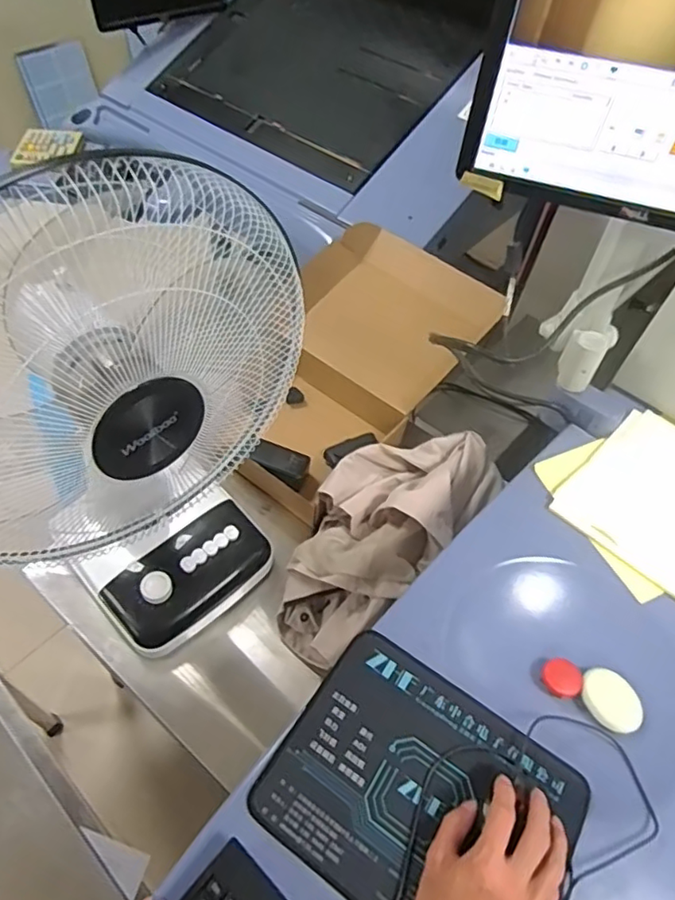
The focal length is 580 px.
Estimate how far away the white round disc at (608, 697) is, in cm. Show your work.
Edge pixels: (588, 669), (636, 731)
Actual size ~ 8.2 cm
Size in pixels = sqrt((636 - 588)**2 + (731 - 669)**2) = 78 px
Distance = focal length * actual size / size in pixels = 580 * 8.2 / 78 = 61.0 cm
